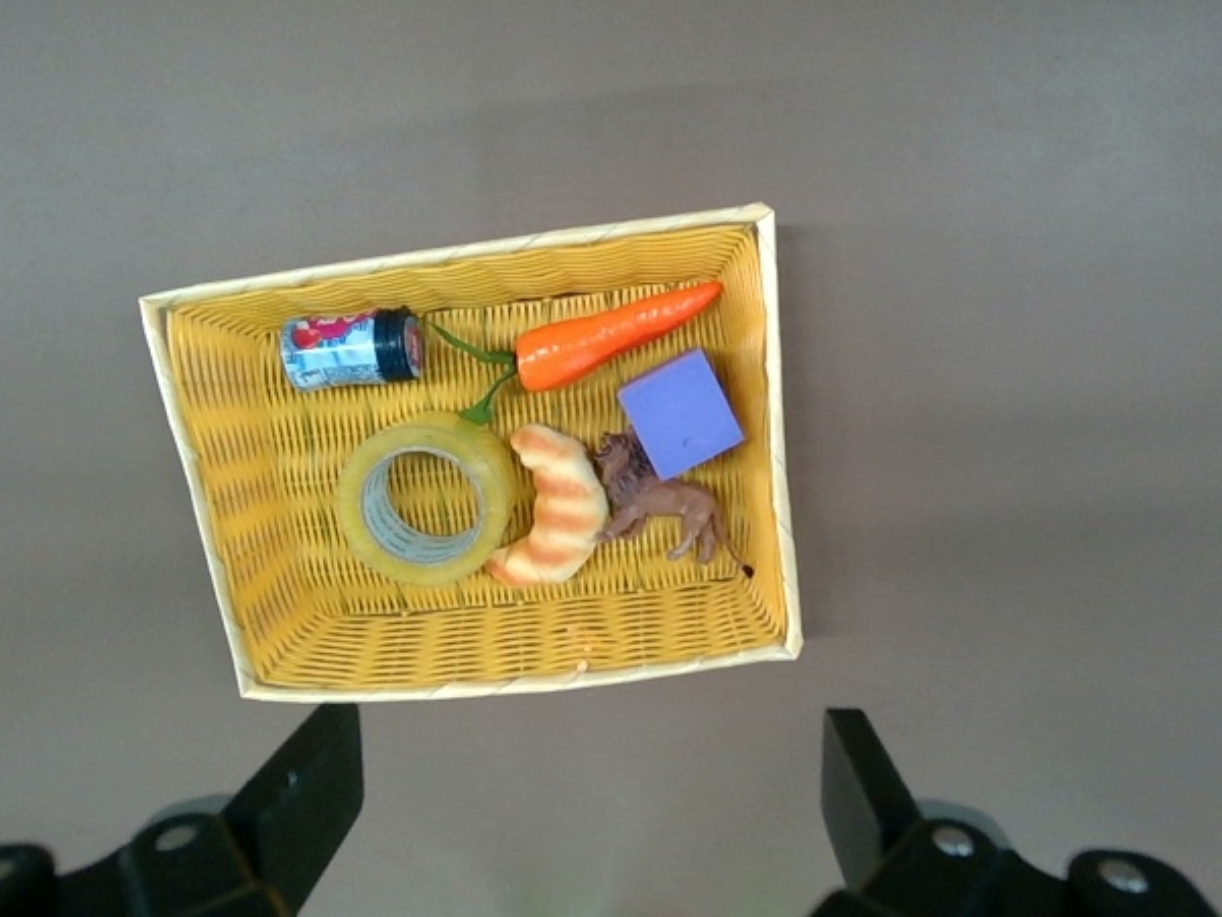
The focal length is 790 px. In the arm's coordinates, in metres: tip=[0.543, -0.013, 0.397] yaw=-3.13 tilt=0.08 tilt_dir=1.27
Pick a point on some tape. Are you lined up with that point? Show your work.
Tape: pixel (417, 558)
Where the gripper would land: (642, 431)
Gap right in the picture ~ -0.154 m
Gap up in the picture ~ -0.090 m
Picture right, in the arm's axes = (cos(yaw), sin(yaw)) = (cos(-3.13), sin(-3.13)) = (-1.000, -0.012)
Picture up, in the arm's axes = (-sin(yaw), cos(yaw)) = (0.012, -1.000)
Move = gap right * picture right + gap up * picture up = -0.154 * (-1.000, -0.012) + (-0.090) * (0.012, -1.000) = (0.153, 0.092) m
New position = tip + move = (0.543, -0.013) + (0.153, 0.092) = (0.696, 0.079) m
Distance to move = sqrt(0.153**2 + 0.092**2) = 0.179 m
Lined up (within 0.02 m)? 0.179 >= 0.02, so no
